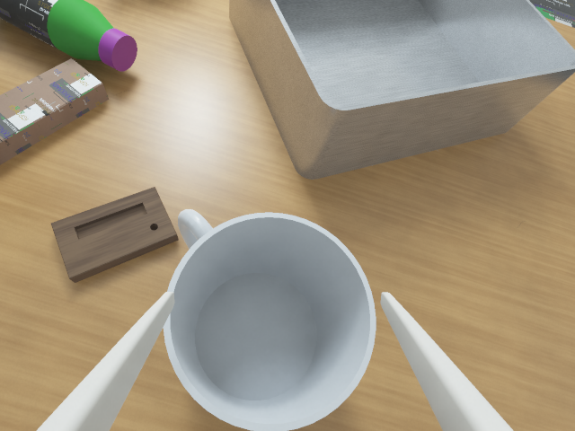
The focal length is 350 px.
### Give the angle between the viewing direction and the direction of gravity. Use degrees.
28 degrees

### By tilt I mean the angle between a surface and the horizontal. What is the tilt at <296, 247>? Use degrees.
87 degrees

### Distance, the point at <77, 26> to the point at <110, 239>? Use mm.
176 mm

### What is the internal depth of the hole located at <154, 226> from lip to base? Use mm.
5 mm

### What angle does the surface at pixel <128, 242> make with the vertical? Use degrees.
90 degrees

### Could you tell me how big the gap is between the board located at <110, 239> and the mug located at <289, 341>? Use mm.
22 mm

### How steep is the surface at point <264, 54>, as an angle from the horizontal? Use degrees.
90 degrees

